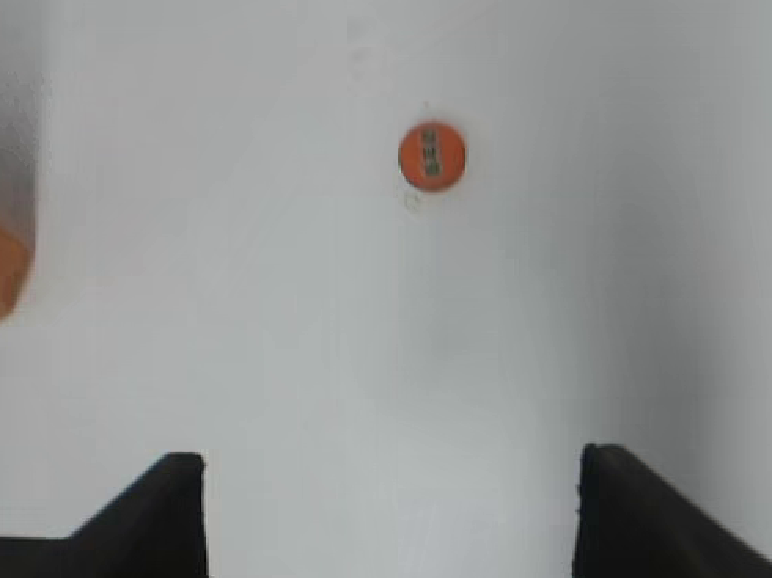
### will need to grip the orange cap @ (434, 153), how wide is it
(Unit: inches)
1.0 inches.

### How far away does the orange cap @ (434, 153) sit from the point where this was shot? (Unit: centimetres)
30.6 centimetres.

